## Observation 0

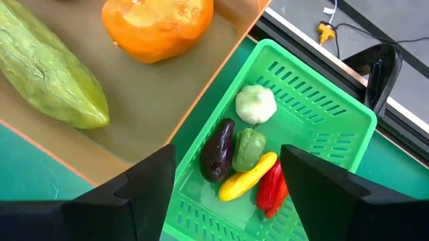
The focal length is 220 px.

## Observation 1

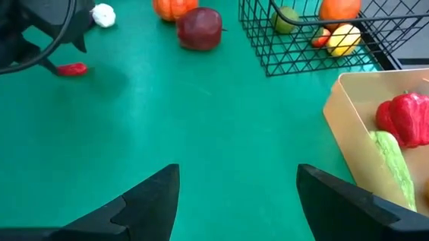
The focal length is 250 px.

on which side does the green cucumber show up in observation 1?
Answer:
right
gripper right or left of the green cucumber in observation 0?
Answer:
right
